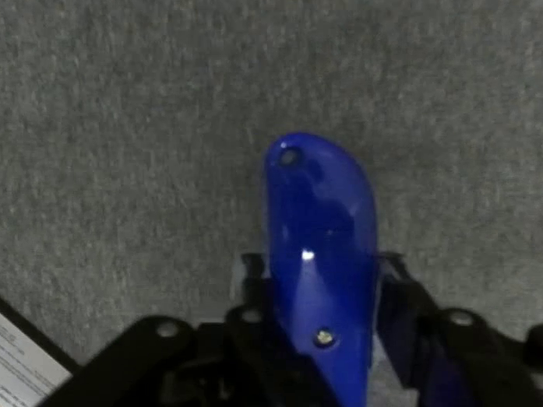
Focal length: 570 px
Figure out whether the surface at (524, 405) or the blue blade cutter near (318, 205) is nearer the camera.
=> surface at (524, 405)
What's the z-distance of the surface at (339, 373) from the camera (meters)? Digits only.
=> 0.162
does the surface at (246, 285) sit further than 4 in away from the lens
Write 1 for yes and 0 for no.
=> 1
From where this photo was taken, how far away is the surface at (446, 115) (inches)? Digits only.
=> 8.4
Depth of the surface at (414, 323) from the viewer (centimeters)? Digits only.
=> 13.7
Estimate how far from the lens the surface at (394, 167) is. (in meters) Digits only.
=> 0.216
